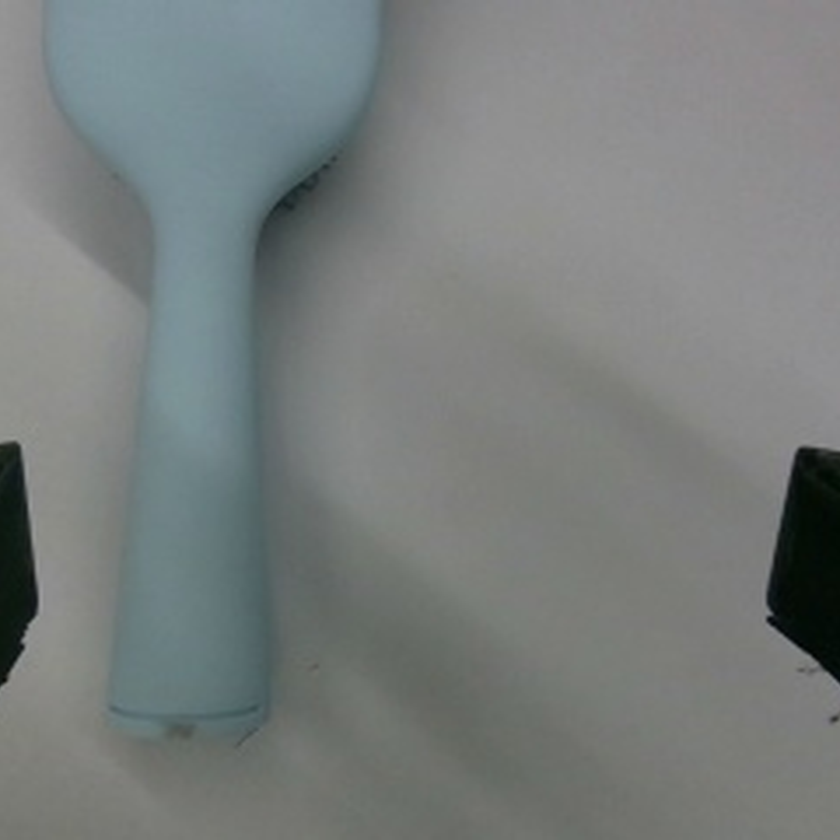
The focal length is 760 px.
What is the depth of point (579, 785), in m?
0.157
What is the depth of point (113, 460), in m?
0.170
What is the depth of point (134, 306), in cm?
17.9
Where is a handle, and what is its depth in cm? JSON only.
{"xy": [190, 656], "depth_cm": 13.2}
